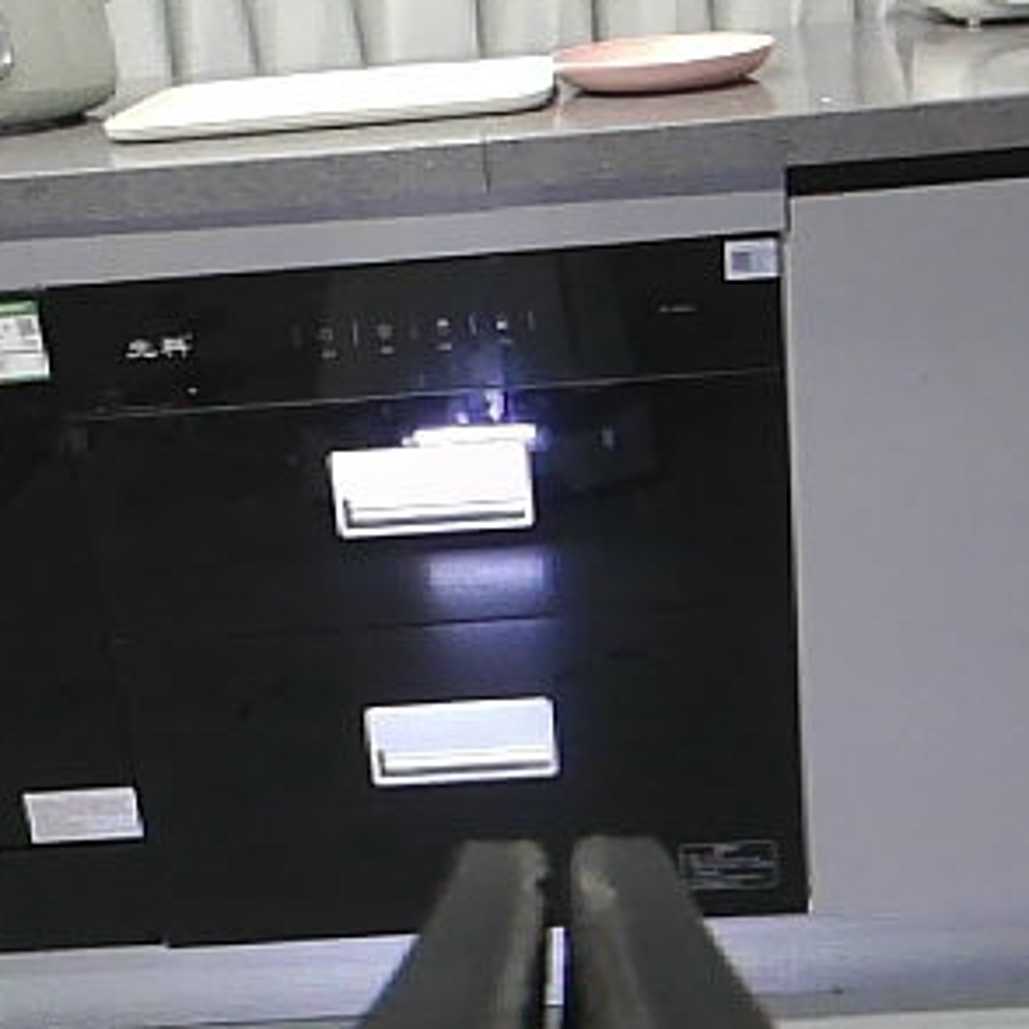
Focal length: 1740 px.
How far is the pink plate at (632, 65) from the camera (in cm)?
146.1
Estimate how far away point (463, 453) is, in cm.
142.1
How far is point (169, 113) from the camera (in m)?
1.49
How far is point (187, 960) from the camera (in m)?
1.63
